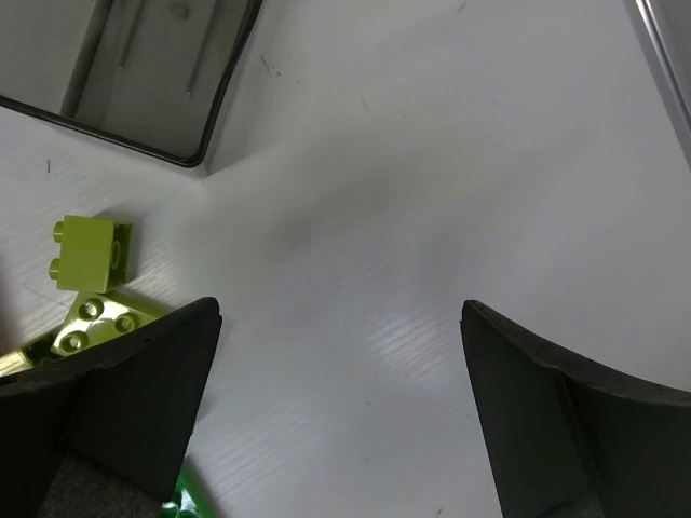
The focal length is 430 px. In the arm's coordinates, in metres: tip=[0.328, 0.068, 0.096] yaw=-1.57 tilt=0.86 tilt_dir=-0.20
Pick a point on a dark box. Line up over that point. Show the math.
Dark box: pixel (150, 65)
Going straight down, the gripper lands at: (311, 285)
Offset right in the image ≈ -0.079 m
Offset up in the image ≈ 0.111 m
Image right, in the arm's axes = (cos(yaw), sin(yaw)) = (cos(-1.57), sin(-1.57)) = (0.001, -1.000)
Image up, in the arm's axes = (-sin(yaw), cos(yaw)) = (1.000, 0.001)
Move = offset right · image right + offset up · image up = -0.079 · (0.001, -1.000) + 0.111 · (1.000, 0.001) = (0.111, 0.079) m
Target = tip + move = (0.328, 0.068) + (0.111, 0.079) = (0.439, 0.147) m
Length of the move = √(0.111² + 0.079²) = 0.136 m
Lined up to begin with (within 0.02 m)? 0.136 ≥ 0.02, so no
